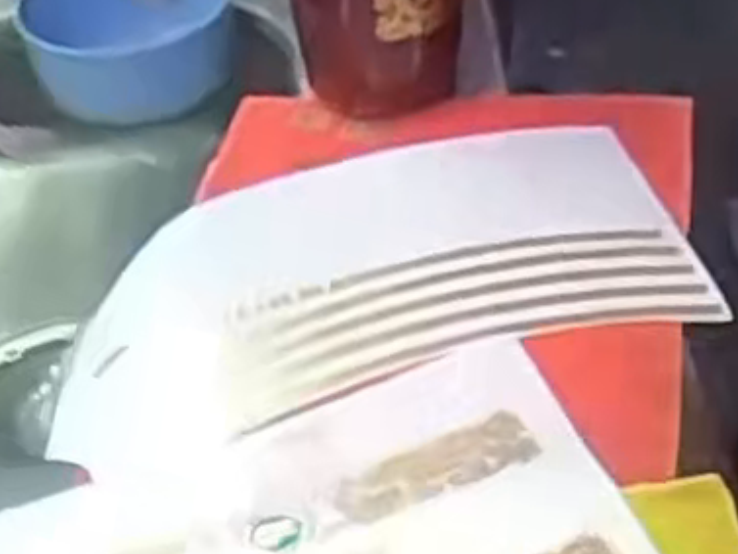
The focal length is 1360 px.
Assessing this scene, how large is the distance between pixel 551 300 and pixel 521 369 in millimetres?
38

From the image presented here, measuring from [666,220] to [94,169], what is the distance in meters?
0.345

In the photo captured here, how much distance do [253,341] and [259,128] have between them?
143mm

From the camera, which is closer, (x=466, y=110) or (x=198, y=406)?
(x=198, y=406)

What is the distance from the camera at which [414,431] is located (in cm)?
49.9

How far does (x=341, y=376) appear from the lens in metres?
0.520

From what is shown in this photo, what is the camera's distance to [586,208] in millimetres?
586

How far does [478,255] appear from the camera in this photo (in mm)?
563

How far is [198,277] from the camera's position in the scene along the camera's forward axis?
0.567 m

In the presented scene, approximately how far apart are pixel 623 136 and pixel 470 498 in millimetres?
221

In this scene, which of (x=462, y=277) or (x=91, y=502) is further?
(x=462, y=277)

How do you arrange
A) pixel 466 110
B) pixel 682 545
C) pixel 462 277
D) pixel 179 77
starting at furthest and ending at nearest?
pixel 179 77
pixel 466 110
pixel 462 277
pixel 682 545

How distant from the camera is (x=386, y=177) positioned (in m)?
0.613

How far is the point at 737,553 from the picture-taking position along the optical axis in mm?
436

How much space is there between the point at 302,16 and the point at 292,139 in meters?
0.085

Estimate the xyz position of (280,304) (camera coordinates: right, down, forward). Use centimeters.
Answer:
(-3.5, 1.1, 54.9)

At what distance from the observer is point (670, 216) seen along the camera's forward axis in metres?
0.566

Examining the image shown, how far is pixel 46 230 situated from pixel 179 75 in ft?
0.382

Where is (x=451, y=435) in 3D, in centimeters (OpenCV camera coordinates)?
(3.0, 5.7, 49.2)

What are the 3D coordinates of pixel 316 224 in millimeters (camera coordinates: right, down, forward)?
(-22, -23, 589)

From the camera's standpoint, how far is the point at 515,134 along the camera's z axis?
2.071ft

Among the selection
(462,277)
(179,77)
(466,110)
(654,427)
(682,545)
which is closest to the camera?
(682,545)

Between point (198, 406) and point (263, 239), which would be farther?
point (263, 239)
